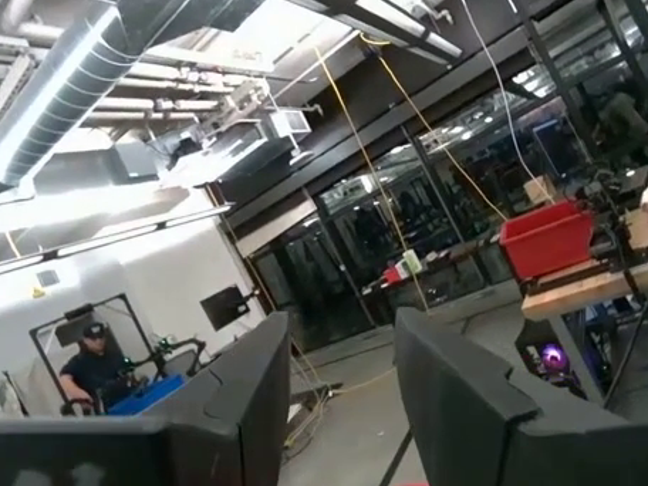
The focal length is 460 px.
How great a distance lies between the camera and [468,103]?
15.880 ft

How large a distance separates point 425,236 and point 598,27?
2.444m

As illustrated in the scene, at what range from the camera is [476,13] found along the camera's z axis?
4618mm

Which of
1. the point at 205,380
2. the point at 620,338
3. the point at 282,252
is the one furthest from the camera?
the point at 282,252

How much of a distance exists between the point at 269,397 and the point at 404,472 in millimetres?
3078

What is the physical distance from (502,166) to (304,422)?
3.192 m

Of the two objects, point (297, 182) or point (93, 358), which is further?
point (297, 182)

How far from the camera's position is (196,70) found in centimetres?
361.2

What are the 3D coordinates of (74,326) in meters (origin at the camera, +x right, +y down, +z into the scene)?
(-1.966, 0.654, 3.506)

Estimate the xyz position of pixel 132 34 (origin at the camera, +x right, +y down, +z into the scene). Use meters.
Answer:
(-0.847, -0.920, 1.999)

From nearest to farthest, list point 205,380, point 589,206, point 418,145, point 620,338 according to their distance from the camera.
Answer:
point 205,380
point 589,206
point 620,338
point 418,145

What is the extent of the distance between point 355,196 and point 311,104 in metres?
1.208

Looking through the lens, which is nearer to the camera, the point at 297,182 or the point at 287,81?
the point at 287,81

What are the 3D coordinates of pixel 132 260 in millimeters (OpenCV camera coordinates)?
(-1942, 180, 4568)

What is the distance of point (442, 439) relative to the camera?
0.079 m

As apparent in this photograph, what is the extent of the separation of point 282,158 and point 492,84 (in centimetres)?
245.6

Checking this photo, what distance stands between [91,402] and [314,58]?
367.5 cm

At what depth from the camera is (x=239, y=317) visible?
4.297m

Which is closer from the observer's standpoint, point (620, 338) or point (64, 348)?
point (620, 338)

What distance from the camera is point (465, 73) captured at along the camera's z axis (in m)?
4.771

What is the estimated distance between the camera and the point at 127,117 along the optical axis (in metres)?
3.624

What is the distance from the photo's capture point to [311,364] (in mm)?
5852

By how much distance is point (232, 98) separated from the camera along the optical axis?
4.207 m
